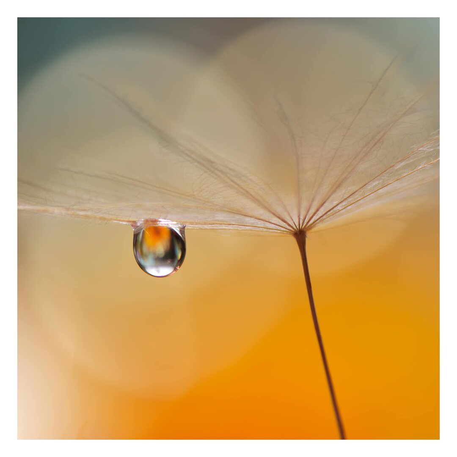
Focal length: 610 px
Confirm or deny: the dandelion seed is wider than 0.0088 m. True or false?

True.

